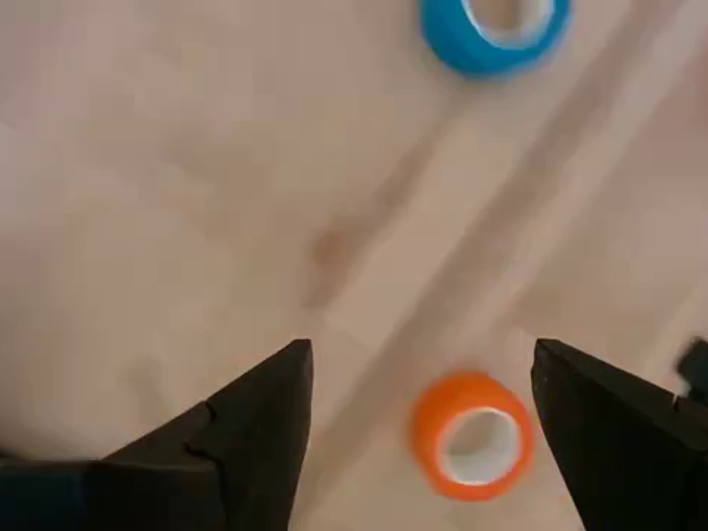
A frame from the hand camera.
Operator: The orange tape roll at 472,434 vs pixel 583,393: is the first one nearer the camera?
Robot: No
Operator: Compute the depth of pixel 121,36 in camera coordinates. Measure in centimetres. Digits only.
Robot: 19.5
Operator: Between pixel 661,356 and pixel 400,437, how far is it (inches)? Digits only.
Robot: 6.3
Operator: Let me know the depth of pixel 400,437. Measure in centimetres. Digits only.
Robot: 24.8
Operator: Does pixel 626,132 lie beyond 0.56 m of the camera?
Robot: No
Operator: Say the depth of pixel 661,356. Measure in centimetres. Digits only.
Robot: 26.6
